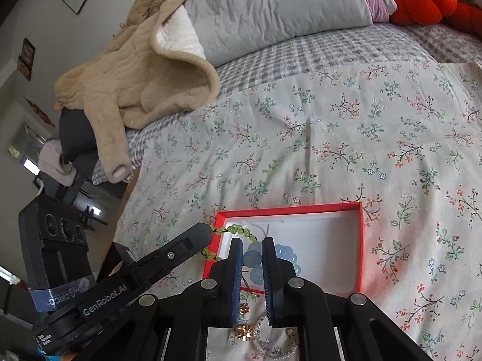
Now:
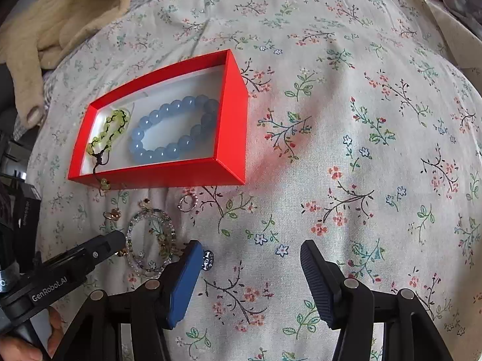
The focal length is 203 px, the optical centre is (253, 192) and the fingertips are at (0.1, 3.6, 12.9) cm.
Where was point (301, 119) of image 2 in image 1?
[402, 246]
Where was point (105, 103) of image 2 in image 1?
[235, 215]
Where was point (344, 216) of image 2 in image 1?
[421, 316]
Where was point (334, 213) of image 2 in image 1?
[415, 315]
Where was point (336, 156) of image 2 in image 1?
[423, 276]
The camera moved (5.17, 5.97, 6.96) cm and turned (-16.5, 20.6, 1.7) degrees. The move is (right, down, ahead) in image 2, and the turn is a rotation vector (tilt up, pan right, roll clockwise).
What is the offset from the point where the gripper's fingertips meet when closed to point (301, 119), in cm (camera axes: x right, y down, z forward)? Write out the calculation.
Same point in image 1: (402, 246)
Lens distortion: too large to triangulate
Depth ≈ 16.3 cm
Right of the camera ≈ 4.1 cm
Down from the camera ≈ -6.4 cm
Offset = (right, down, depth) − fingertips = (4.1, -6.4, 16.3) − (0.1, 3.6, 12.9) = (4.0, -10.0, 3.4) cm
Would closing now pinch that exact spot? no
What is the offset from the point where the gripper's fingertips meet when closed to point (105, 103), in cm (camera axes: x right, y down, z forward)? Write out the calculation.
Same point in image 1: (235, 215)
Lens distortion: too large to triangulate
Depth ≈ 16.5 cm
Right of the camera ≈ -16.5 cm
Down from the camera ≈ -10.1 cm
Offset = (right, down, depth) − fingertips = (-16.5, -10.1, 16.5) − (0.1, 3.6, 12.9) = (-16.6, -13.7, 3.6) cm
Would closing now pinch that exact spot? no
